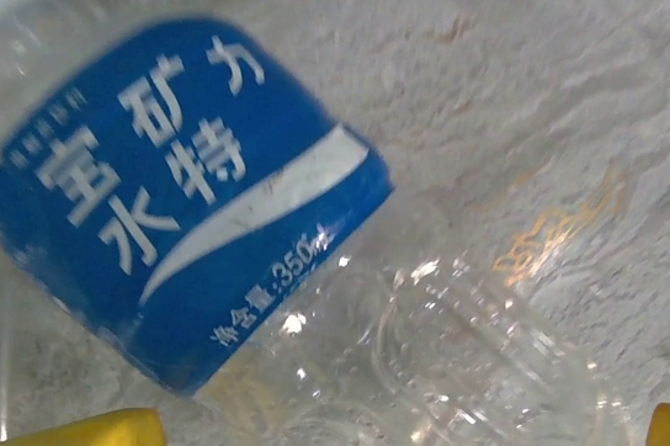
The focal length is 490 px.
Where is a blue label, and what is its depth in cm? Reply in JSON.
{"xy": [177, 186], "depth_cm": 7.1}
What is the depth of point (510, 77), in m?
0.141
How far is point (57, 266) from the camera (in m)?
0.074
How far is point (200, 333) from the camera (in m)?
0.075
